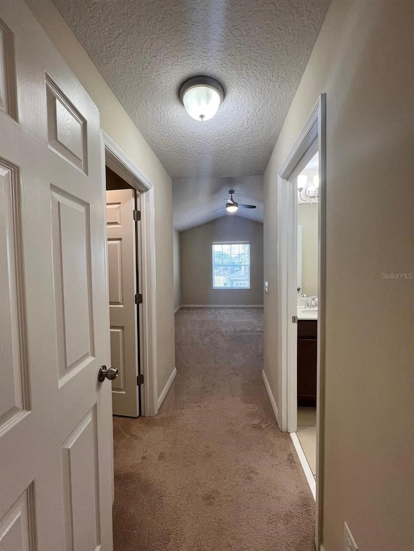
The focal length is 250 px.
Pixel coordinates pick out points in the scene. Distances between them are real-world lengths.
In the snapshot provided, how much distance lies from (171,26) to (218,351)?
11.9ft

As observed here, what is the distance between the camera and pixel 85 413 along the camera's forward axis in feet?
2.94

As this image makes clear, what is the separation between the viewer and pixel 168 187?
2762mm

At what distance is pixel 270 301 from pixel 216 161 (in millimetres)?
1496

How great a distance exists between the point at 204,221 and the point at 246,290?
97.1 inches

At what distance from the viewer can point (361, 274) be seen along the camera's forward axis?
2.58 feet

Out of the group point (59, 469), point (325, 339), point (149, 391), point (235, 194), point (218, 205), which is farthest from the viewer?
point (218, 205)

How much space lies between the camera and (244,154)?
2.31m

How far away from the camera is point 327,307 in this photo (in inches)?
42.1

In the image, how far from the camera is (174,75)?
1.31 metres

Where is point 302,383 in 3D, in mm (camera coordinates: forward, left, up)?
(2223, -856, -969)

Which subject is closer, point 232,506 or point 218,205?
point 232,506

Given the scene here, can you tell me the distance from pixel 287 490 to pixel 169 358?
163 cm

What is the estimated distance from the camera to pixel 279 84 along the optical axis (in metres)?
1.38

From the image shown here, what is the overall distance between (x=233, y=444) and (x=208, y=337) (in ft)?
8.94

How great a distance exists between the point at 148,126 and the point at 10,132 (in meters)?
1.43

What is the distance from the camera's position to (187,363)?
3.41m

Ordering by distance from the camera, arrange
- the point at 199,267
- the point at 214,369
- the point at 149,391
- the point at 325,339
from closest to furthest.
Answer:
the point at 325,339 < the point at 149,391 < the point at 214,369 < the point at 199,267

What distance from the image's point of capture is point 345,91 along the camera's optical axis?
851 mm

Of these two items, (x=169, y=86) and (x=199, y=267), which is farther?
(x=199, y=267)

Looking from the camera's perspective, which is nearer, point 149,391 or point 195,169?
point 149,391

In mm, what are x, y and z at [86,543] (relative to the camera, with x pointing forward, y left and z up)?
(866, 421, -938)

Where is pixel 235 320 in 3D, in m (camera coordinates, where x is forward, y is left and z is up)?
(5.90, -0.67, -1.08)
